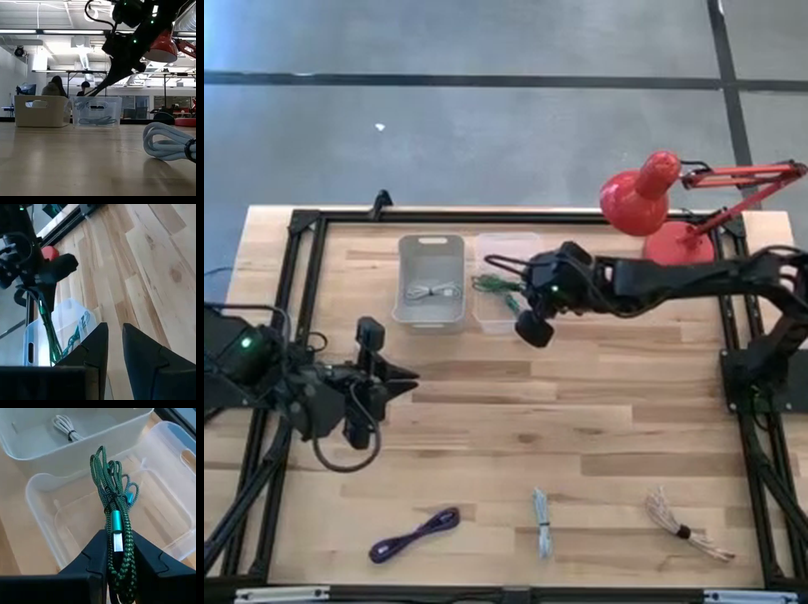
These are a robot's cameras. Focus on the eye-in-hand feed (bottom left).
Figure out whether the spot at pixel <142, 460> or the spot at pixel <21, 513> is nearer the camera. the spot at pixel <21, 513>
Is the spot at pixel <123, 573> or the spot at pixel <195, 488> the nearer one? the spot at pixel <123, 573>
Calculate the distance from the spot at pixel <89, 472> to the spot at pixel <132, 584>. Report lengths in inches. 8.2 inches
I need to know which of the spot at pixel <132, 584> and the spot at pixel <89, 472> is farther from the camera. the spot at pixel <89, 472>
